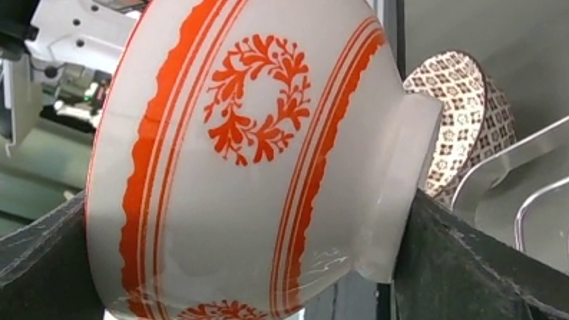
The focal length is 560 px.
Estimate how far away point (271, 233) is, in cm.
11.4
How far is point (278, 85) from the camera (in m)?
0.11
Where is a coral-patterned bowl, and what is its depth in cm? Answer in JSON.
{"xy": [263, 149], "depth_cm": 11.1}
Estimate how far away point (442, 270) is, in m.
0.10
